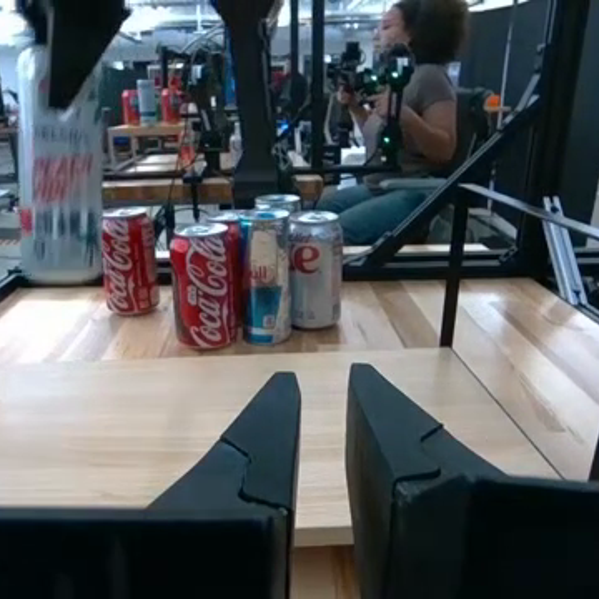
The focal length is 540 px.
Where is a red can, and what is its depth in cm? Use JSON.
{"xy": [132, 285], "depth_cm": 64.7}
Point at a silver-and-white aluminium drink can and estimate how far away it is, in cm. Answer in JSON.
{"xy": [316, 238], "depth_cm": 56.5}
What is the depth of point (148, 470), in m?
0.315
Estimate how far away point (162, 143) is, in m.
2.042
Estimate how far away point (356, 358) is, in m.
0.444
